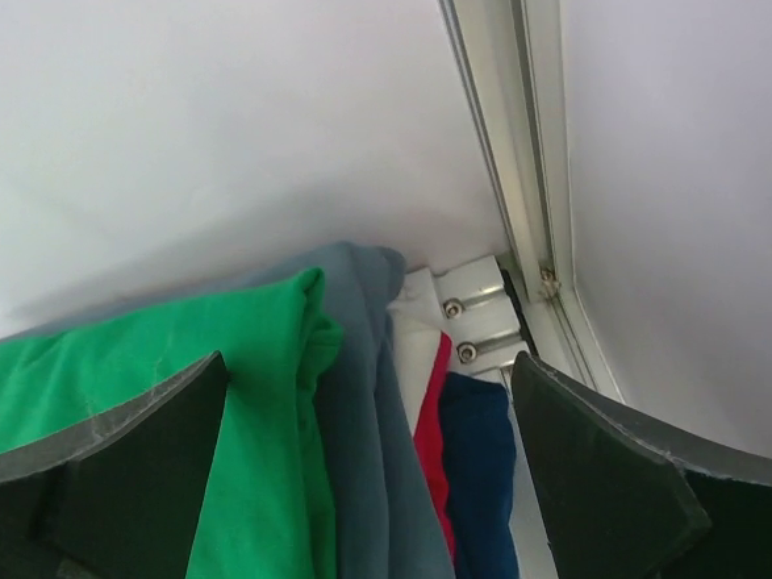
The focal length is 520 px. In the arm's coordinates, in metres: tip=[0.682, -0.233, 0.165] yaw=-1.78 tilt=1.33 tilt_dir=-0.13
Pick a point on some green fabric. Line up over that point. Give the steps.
Green fabric: pixel (265, 546)
Where the gripper would land: (424, 419)
Gap right in the picture ≈ -0.030 m
Gap up in the picture ≈ -0.046 m
Picture right, in the arm's axes = (cos(yaw), sin(yaw)) = (cos(-1.78), sin(-1.78)) = (-0.208, -0.978)
Picture up, in the arm's axes = (-sin(yaw), cos(yaw)) = (0.978, -0.208)
Move = gap right × picture right + gap up × picture up = -0.030 × (-0.208, -0.978) + (-0.046) × (0.978, -0.208) = (-0.039, 0.039) m
New position = tip + move = (0.682, -0.233) + (-0.039, 0.039) = (0.643, -0.194) m
Distance to move = √((-0.039)² + 0.039²) = 0.055 m
Lined up before the move (within 0.02 m)? 0.055 ≥ 0.02, so no
